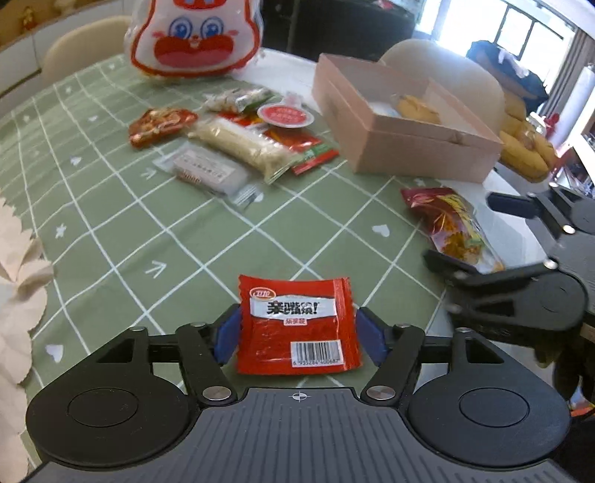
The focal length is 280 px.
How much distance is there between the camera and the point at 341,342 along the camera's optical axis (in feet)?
0.478

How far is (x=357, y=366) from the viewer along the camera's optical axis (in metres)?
0.143

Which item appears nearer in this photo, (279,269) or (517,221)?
(279,269)

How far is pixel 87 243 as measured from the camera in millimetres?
173

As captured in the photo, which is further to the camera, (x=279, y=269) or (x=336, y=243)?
(x=336, y=243)

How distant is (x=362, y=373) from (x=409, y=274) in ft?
0.293

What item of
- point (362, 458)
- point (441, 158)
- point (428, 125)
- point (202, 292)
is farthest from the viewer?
point (441, 158)

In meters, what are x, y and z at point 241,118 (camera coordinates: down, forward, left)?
(-0.143, 0.286, 0.063)

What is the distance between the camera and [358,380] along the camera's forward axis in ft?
0.475

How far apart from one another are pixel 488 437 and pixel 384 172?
0.860ft

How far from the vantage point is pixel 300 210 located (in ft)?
0.730

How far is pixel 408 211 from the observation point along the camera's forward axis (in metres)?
0.242

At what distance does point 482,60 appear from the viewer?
1376 millimetres

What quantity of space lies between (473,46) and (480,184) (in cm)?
207.9

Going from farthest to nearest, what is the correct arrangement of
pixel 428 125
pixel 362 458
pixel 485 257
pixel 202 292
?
1. pixel 428 125
2. pixel 485 257
3. pixel 202 292
4. pixel 362 458

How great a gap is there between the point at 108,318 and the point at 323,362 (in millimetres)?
136

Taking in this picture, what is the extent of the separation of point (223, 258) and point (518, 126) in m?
2.311

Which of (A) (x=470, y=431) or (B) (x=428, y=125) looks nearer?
(A) (x=470, y=431)

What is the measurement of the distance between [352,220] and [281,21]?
2.327 m

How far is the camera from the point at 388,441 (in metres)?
0.045

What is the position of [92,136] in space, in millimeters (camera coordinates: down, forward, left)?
(-135, 256, 255)

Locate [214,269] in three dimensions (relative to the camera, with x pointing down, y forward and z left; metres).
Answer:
(0.016, 0.180, 0.056)

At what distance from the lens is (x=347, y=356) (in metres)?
0.143
